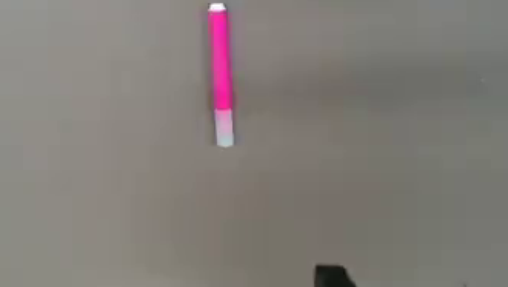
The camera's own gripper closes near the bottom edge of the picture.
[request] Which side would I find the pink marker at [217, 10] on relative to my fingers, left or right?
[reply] Right
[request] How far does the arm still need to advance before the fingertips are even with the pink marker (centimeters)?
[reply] About 39.1 cm
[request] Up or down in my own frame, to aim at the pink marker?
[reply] Up
